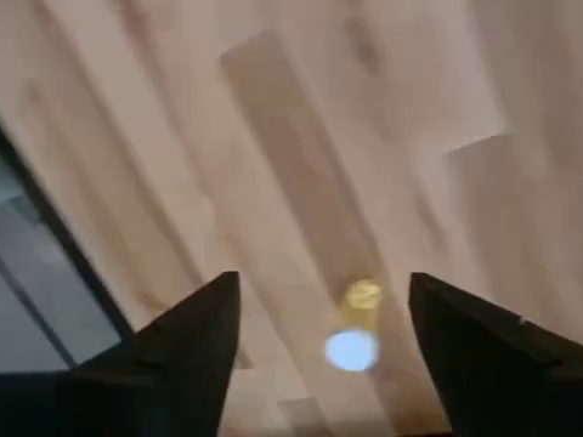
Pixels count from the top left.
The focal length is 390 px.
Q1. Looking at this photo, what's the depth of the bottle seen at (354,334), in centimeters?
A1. 23.0 centimeters or so.

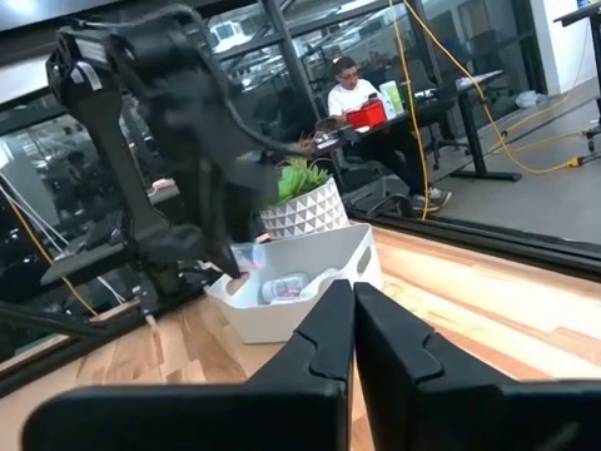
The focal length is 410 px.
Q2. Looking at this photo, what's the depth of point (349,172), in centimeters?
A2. 340.0 centimeters or so.

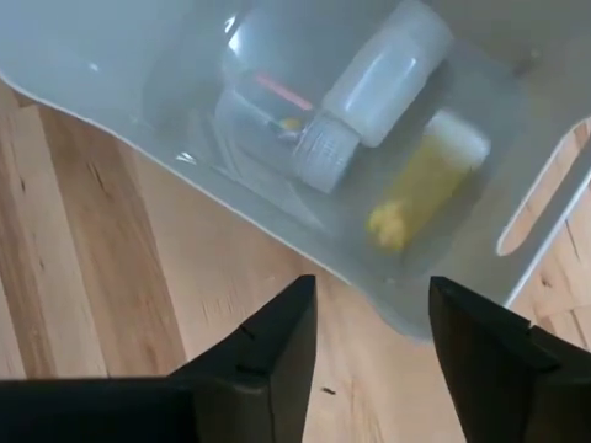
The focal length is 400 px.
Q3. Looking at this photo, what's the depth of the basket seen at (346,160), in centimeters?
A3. 19.3 centimeters or so.

